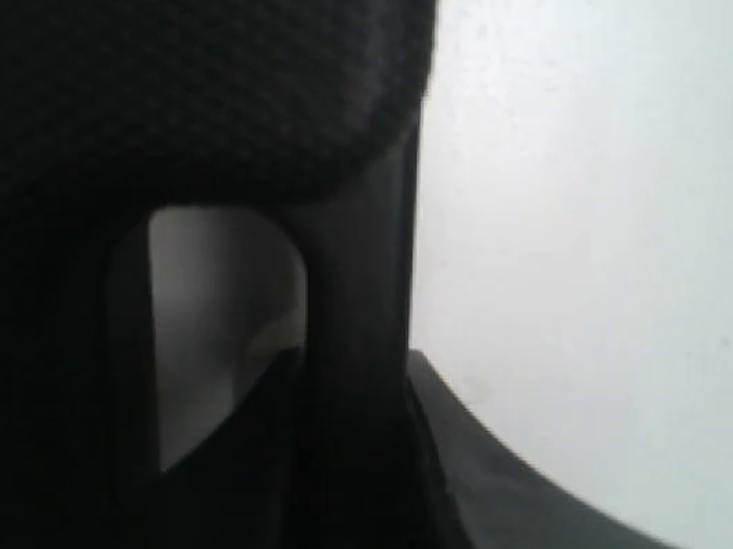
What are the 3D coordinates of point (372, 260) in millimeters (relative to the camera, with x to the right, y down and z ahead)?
(1, -2, 82)

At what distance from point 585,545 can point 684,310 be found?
0.104 metres

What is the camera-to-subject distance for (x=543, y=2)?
0.419 ft

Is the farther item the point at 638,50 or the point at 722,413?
the point at 722,413

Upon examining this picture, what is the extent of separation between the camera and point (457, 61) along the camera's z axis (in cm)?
12.9

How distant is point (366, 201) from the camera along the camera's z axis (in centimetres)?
7.8

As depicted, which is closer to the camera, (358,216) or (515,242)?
(358,216)

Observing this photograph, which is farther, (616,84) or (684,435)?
(684,435)

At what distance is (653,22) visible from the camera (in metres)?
0.132

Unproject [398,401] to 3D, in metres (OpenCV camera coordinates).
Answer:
(0.004, 0.017, 0.091)

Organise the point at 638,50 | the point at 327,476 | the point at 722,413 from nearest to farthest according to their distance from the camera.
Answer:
1. the point at 327,476
2. the point at 638,50
3. the point at 722,413

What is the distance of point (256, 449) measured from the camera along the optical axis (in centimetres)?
8.3

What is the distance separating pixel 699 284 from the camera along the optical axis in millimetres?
150

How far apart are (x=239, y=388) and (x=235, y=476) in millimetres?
67

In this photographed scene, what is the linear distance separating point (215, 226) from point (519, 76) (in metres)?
0.065

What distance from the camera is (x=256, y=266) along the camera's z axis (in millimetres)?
132

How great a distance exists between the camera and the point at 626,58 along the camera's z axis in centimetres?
13.3

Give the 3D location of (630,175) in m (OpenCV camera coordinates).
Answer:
(0.054, -0.020, 0.141)

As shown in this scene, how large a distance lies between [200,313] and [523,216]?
6.8cm

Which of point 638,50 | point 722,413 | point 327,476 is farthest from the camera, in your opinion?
point 722,413

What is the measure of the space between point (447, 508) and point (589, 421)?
0.328ft

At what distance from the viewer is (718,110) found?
139 mm
